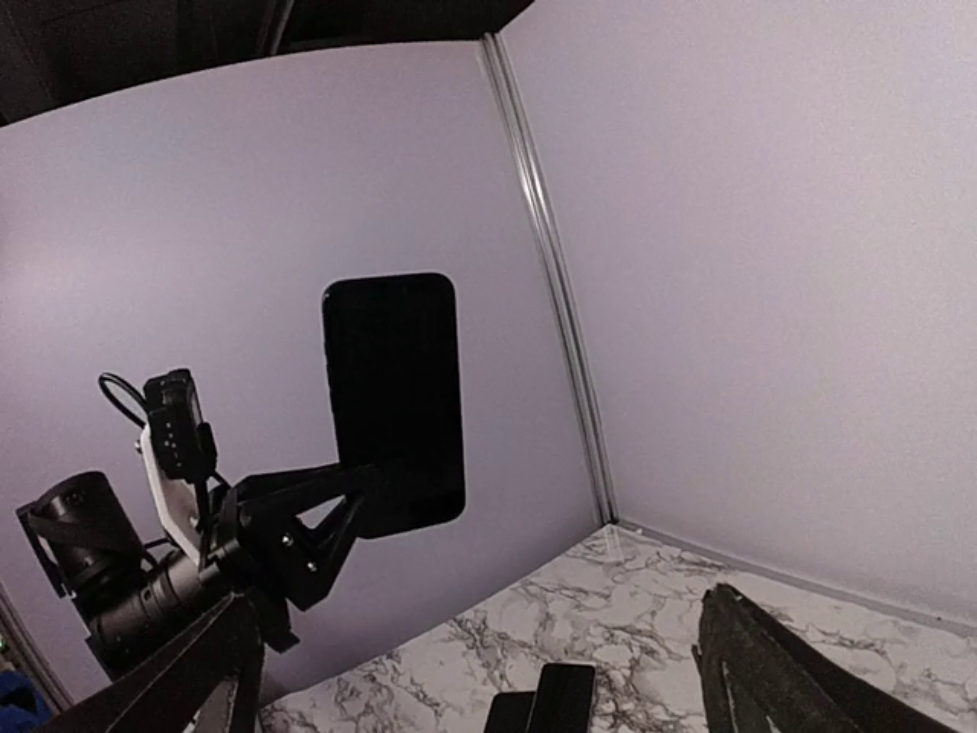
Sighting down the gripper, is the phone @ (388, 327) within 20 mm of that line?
no
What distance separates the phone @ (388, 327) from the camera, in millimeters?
267
